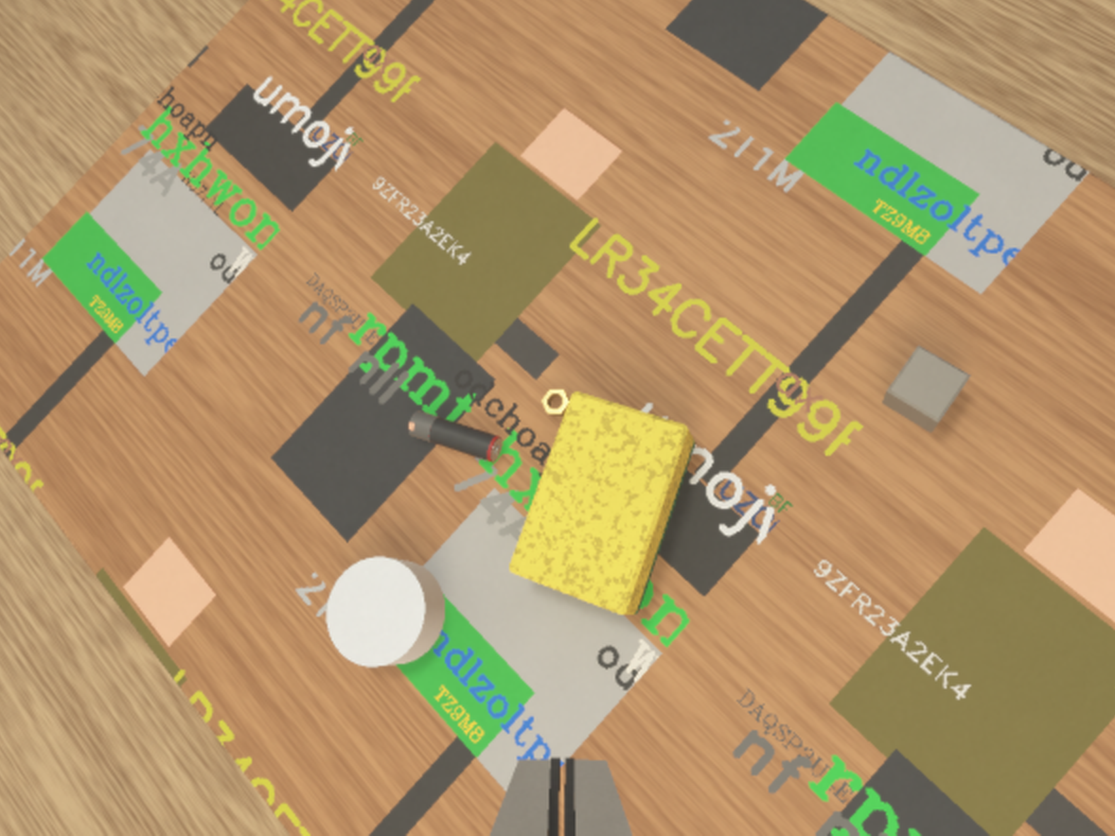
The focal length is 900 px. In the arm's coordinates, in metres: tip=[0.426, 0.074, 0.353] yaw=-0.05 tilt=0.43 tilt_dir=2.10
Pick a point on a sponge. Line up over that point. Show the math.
Sponge: pixel (604, 504)
Spot straight below the gripper: (714, 679)
Gap right in the image ~ -0.046 m
Gap up in the image ~ 0.080 m
Image right, in the arm's axes = (cos(yaw), sin(yaw)) = (cos(-0.05), sin(-0.05)) = (0.999, -0.050)
Image up, in the arm's axes = (-sin(yaw), cos(yaw)) = (0.050, 0.999)
Move = gap right * image right + gap up * image up = -0.046 * (0.999, -0.050) + 0.080 * (0.050, 0.999) = (-0.042, 0.082) m
New position = tip + move = (0.426, 0.074) + (-0.042, 0.082) = (0.384, 0.156) m
Distance to move = sqrt((-0.042)**2 + 0.082**2) = 0.092 m
Lined up before the move (within 0.02 m)? 0.092 >= 0.02, so no
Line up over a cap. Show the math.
Cap: pixel (385, 611)
Spot straight below the gripper: (714, 679)
Gap right in the image ~ -0.159 m
Gap up in the image ~ 0.029 m
Image right, in the arm's axes = (cos(yaw), sin(yaw)) = (cos(-0.05), sin(-0.05)) = (0.999, -0.050)
Image up, in the arm's axes = (-sin(yaw), cos(yaw)) = (0.050, 0.999)
Move = gap right * image right + gap up * image up = -0.159 * (0.999, -0.050) + 0.029 * (0.050, 0.999) = (-0.157, 0.037) m
New position = tip + move = (0.426, 0.074) + (-0.157, 0.037) = (0.269, 0.111) m
Distance to move = sqrt((-0.157)**2 + 0.037**2) = 0.161 m
Lined up before the move (within 0.02 m)? 0.161 >= 0.02, so no
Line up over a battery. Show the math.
Battery: pixel (455, 435)
Spot straight below the gripper: (714, 679)
Gap right in the image ~ -0.131 m
Gap up in the image ~ 0.120 m
Image right, in the arm's axes = (cos(yaw), sin(yaw)) = (cos(-0.05), sin(-0.05)) = (0.999, -0.050)
Image up, in the arm's axes = (-sin(yaw), cos(yaw)) = (0.050, 0.999)
Move = gap right * image right + gap up * image up = -0.131 * (0.999, -0.050) + 0.120 * (0.050, 0.999) = (-0.125, 0.126) m
New position = tip + move = (0.426, 0.074) + (-0.125, 0.126) = (0.301, 0.200) m
Distance to move = sqrt((-0.125)**2 + 0.126**2) = 0.177 m
Lined up before the move (within 0.02 m)? 0.177 >= 0.02, so no
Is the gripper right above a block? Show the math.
Block: pixel (924, 388)
Spot straight below the gripper: (714, 679)
Gap right in the image ~ 0.102 m
Gap up in the image ~ 0.131 m
Image right, in the arm's axes = (cos(yaw), sin(yaw)) = (cos(-0.05), sin(-0.05)) = (0.999, -0.050)
Image up, in the arm's axes = (-sin(yaw), cos(yaw)) = (0.050, 0.999)
Move = gap right * image right + gap up * image up = 0.102 * (0.999, -0.050) + 0.131 * (0.050, 0.999) = (0.108, 0.126) m
New position = tip + move = (0.426, 0.074) + (0.108, 0.126) = (0.534, 0.200) m
Distance to move = sqrt(0.108**2 + 0.126**2) = 0.166 m
Lined up (within 0.02 m)? 0.166 >= 0.02, so no
